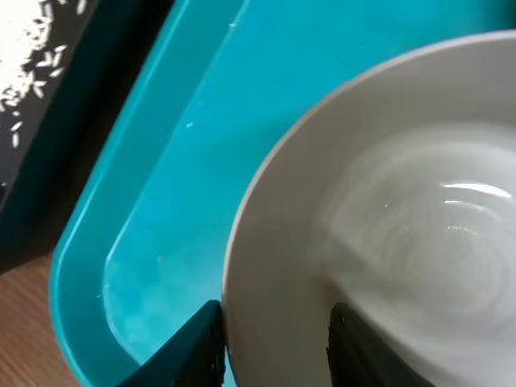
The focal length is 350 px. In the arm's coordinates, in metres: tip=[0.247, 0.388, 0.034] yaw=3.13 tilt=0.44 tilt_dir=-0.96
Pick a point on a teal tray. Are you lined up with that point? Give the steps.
Teal tray: pixel (252, 57)
Spot straight below the gripper: (281, 311)
Gap right in the image ≈ -0.021 m
Gap up in the image ≈ 0.083 m
Image right, in the arm's axes = (cos(yaw), sin(yaw)) = (cos(3.13), sin(3.13)) = (-1.000, 0.012)
Image up, in the arm's axes = (-sin(yaw), cos(yaw)) = (-0.012, -1.000)
Move = gap right * image right + gap up * image up = -0.021 * (-1.000, 0.012) + 0.083 * (-0.012, -1.000) = (0.020, -0.083) m
New position = tip + move = (0.247, 0.388) + (0.020, -0.083) = (0.267, 0.305) m
Length of the move = sqrt(0.020^2 + (-0.083)^2) = 0.085 m
Lined up (within 0.02 m)? 0.085 >= 0.02, so no
